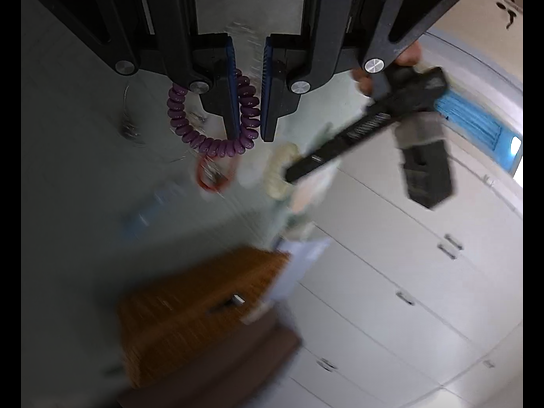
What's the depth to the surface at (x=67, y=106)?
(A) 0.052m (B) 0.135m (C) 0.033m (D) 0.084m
D
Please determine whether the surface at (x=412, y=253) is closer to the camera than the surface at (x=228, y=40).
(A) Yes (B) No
B
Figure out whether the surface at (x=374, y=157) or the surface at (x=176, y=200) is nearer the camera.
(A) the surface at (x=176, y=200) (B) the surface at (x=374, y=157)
A
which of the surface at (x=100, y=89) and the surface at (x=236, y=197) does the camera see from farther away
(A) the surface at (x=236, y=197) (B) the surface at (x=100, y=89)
A
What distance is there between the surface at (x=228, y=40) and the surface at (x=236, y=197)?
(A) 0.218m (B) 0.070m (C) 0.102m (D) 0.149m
A
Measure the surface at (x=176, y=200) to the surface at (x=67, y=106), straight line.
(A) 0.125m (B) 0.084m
A
